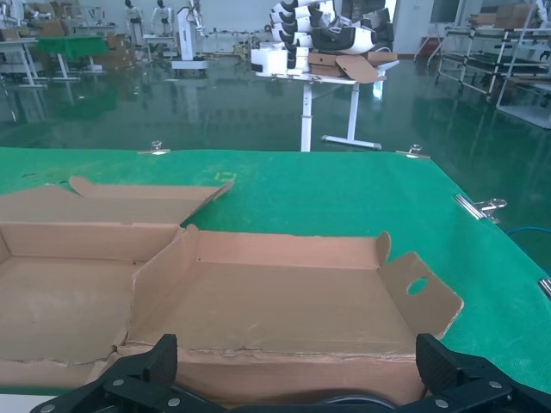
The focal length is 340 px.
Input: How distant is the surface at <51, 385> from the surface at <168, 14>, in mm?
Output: 5712 mm.
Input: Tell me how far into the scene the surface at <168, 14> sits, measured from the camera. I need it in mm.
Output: 4914 mm.
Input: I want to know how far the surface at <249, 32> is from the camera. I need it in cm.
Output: 488.0 cm.
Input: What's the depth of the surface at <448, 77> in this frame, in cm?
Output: 460.7 cm.
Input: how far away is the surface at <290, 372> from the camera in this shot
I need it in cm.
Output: 24.6 cm.
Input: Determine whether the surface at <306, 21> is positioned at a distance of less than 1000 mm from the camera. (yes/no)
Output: No.
